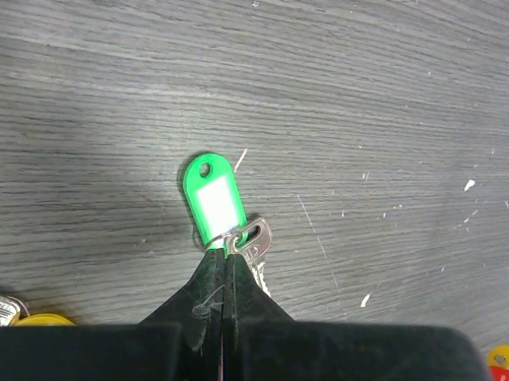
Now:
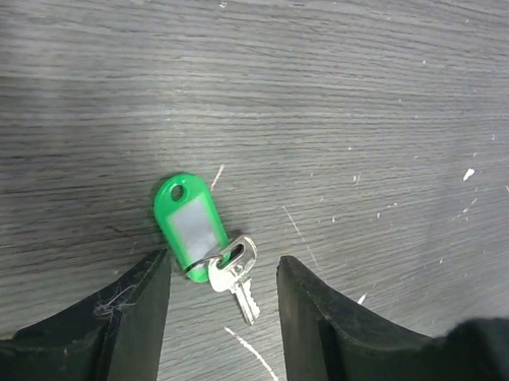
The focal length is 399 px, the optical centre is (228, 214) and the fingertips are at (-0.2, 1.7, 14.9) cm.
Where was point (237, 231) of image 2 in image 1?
[255, 214]
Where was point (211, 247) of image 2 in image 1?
[232, 226]
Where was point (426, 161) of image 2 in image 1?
[429, 167]
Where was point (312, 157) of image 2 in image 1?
[326, 151]
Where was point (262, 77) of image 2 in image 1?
[285, 72]
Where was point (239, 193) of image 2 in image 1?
[258, 178]
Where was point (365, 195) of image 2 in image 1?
[372, 194]
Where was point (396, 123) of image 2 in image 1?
[403, 127]
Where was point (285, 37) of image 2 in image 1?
[307, 38]
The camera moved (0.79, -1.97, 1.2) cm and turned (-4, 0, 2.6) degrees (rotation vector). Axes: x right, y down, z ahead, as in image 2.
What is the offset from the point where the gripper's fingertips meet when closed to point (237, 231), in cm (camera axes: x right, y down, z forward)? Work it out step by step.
In image 1: (255, 214)
Lens distortion: small
Corrected for the turn = (255, 214) rotated by (4, 0, -2.6) degrees = (254, 185)
Disparity in y = 185 - 231 = -46 px
Pixels from centre = 185 - 214 = -29 px
Depth = (focal length · move down - pixels from centre · move ahead) / disparity = (399 · (-1.97) - (-29) · 1.2) / (-46) = (-786.03 - (-34.8)) / (-46) = -751.23 / (-46) = 16.3 cm
Right of the camera = (x - centre x) · depth / focal length = (237 - 228) · 16.3 / 399 = 0.4 cm
Down from the camera = (y - centre y) · depth / focal length = (231 - 214) · 16.3 / 399 = 0.7 cm
From the fingertips = (right, down, depth) - fingertips = (0.4, 0.7, 16.3) - (-0.2, 1.7, 14.9) = (0.6, -1.0, 1.4) cm
Between the fingers? no
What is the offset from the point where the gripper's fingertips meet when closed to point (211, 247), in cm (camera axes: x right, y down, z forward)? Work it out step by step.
In image 1: (232, 226)
Lens distortion: small
Corrected for the turn = (232, 226) rotated by (4, 0, -2.6) degrees = (232, 198)
Disparity in y = 198 - 247 = -49 px
Pixels from centre = 198 - 214 = -16 px
Depth = (focal length · move down - pixels from centre · move ahead) / disparity = (399 · (-1.97) - (-16) · 1.2) / (-49) = (-786.03 - (-19.2)) / (-49) = -766.83 / (-49) = 15.6 cm
Right of the camera = (x - centre x) · depth / focal length = (211 - 228) · 15.6 / 399 = -0.7 cm
Down from the camera = (y - centre y) · depth / focal length = (247 - 214) · 15.6 / 399 = 1.3 cm
From the fingertips = (right, down, depth) - fingertips = (-0.7, 1.3, 15.6) - (-0.2, 1.7, 14.9) = (-0.5, -0.4, 0.7) cm
Between the fingers? maybe
